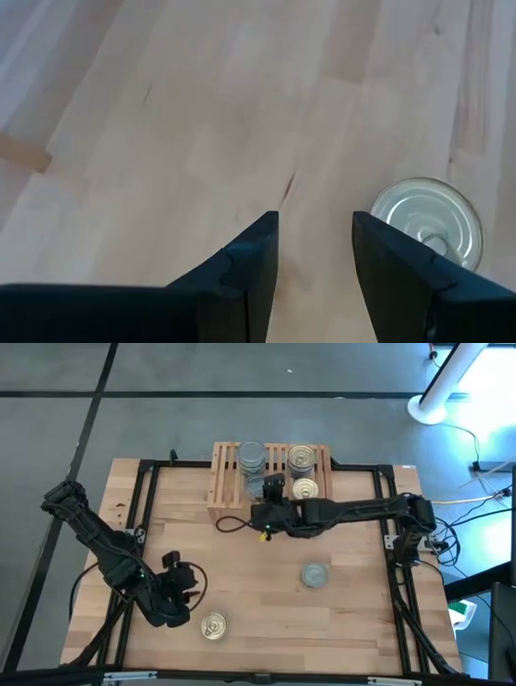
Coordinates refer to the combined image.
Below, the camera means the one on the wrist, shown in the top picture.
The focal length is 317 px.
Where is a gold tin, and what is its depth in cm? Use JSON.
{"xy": [430, 221], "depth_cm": 23.5}
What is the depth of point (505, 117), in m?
0.30
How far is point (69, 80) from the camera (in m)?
0.32
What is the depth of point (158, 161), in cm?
29.6
